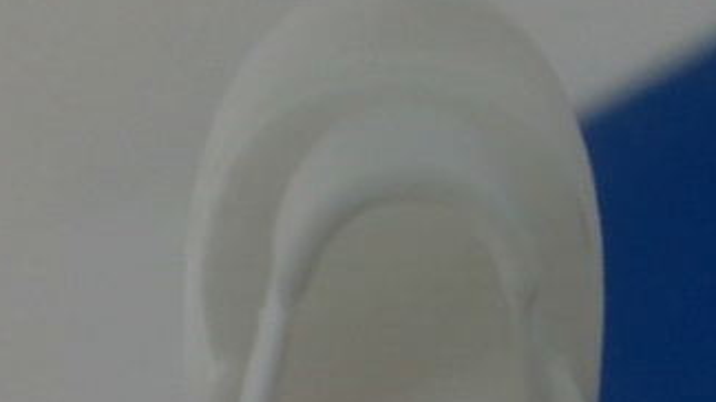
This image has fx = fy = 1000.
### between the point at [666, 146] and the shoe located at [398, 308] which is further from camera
The point at [666, 146] sits farther back.

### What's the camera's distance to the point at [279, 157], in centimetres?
Looks like 23.6 cm.

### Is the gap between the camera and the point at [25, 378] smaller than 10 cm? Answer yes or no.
No.

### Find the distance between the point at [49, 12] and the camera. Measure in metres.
Depth: 0.236 m.

